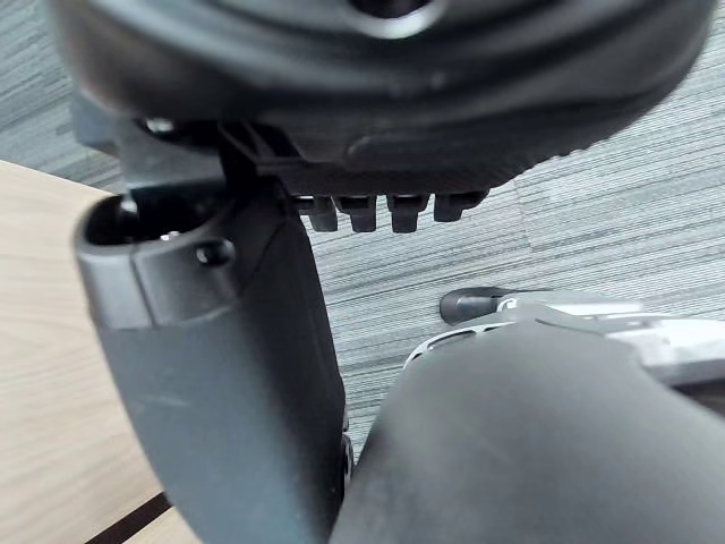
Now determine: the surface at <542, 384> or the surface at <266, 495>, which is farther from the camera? It's the surface at <542, 384>.
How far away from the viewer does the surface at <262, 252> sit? Maybe 0.055 metres.
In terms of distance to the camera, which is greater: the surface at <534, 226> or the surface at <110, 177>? The surface at <110, 177> is the more distant one.
